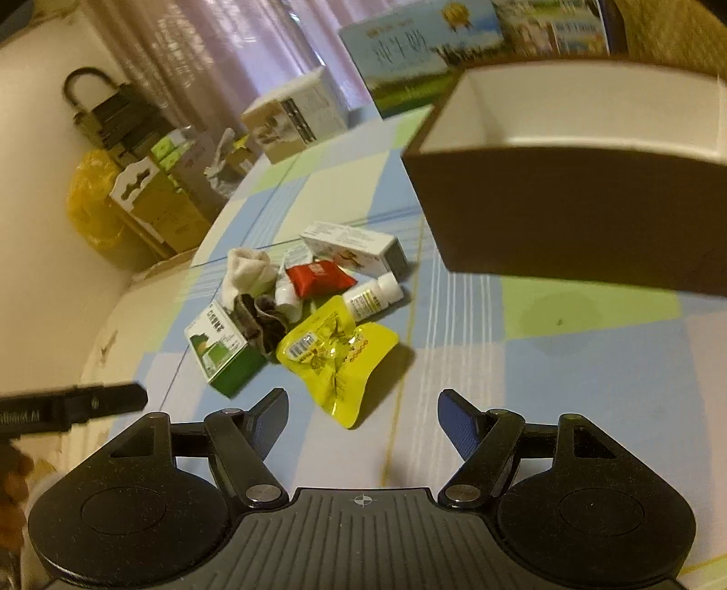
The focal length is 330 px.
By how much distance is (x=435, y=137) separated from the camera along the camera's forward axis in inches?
9.53

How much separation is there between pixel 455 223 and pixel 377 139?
0.368m

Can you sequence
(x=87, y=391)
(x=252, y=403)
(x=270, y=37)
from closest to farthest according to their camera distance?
1. (x=87, y=391)
2. (x=252, y=403)
3. (x=270, y=37)

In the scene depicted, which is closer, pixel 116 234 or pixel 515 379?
pixel 515 379

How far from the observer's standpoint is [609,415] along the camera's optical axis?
163mm

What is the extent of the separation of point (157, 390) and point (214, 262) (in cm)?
22.3

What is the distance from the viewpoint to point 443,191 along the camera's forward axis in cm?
21.7

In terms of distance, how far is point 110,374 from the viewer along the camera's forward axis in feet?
3.460

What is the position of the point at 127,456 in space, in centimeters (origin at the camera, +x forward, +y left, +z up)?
(6.3, 5.7, -3.5)

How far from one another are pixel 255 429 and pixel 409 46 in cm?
61.0

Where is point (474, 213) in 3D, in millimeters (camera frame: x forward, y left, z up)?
(221, -78, 70)

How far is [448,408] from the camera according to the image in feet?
0.382

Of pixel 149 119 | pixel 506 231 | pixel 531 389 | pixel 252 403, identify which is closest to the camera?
pixel 531 389

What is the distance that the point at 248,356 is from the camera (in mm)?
303

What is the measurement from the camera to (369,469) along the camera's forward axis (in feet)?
0.697

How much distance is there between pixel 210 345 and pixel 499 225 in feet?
0.930

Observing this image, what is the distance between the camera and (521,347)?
0.219 m

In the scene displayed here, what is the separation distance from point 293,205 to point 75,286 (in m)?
1.449

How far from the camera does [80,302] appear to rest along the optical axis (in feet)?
4.000

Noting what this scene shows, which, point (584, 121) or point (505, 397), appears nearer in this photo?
point (505, 397)

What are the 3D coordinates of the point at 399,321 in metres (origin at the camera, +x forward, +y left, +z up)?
(0.281, -0.030, -0.006)

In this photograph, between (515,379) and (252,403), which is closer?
(515,379)

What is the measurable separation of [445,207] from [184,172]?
3.958 ft
